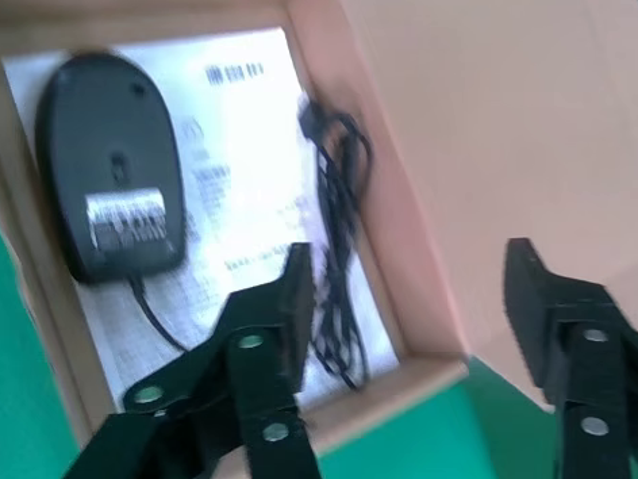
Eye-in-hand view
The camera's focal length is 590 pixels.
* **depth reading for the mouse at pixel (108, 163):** 274 mm.
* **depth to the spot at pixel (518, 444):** 374 mm.
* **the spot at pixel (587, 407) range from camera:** 91 mm.
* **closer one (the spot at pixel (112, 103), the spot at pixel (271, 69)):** The spot at pixel (112, 103).
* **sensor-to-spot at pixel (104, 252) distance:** 271 mm.
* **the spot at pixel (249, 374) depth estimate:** 107 mm.
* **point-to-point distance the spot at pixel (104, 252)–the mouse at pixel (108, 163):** 40 mm.
